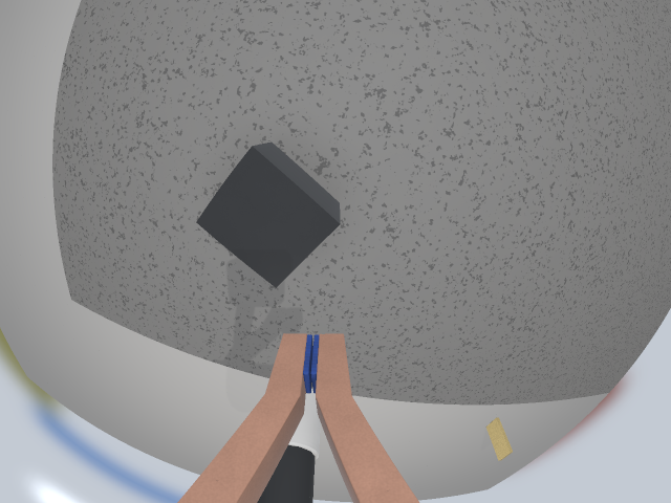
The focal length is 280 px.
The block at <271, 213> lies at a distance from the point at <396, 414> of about 214.3 cm.
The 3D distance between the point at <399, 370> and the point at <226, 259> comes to 20.5 cm.
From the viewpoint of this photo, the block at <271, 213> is 15.0 cm away.
